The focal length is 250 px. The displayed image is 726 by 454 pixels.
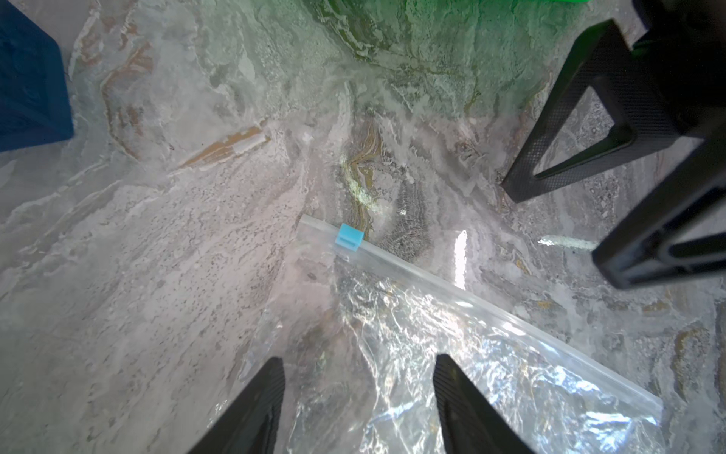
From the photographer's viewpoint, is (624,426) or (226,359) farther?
(624,426)

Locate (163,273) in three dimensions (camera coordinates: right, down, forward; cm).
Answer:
(-10.5, 2.5, 13.6)

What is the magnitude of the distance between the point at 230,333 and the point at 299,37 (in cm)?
17.4

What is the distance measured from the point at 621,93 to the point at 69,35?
29.2 cm

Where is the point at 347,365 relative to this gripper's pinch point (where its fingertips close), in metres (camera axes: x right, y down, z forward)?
(-0.007, 0.025, 0.050)

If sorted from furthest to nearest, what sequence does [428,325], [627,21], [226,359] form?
[627,21] > [428,325] > [226,359]

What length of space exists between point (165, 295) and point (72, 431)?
68 mm

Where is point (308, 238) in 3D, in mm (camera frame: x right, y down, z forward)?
(-30, 8, 151)

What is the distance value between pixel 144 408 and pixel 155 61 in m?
0.178

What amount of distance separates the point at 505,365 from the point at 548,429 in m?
0.045

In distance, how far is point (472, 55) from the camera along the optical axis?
0.187 m

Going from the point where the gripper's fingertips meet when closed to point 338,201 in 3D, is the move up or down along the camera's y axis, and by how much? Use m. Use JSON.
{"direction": "up", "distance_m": 0.063}

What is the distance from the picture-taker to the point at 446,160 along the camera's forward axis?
0.566 feet

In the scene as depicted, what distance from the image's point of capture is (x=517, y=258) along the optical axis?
0.562 ft

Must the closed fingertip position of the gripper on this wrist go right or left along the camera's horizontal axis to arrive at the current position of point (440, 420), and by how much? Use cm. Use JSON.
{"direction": "right", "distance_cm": 2.8}

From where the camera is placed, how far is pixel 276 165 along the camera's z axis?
0.153 metres

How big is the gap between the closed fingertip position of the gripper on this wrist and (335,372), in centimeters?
5.7

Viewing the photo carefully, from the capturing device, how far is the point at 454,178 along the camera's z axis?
0.172m

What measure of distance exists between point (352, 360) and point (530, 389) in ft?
0.379

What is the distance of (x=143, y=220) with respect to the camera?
5.41 inches

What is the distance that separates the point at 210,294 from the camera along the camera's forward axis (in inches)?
5.44

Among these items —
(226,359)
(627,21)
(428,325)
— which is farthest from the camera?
(627,21)

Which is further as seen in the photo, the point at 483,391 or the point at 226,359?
the point at 483,391

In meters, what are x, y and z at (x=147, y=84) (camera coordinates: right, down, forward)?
(-0.123, -0.075, 0.147)

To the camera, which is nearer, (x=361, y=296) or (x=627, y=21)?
(x=361, y=296)

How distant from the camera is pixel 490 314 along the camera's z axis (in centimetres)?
16.3

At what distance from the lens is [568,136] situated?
0.630ft
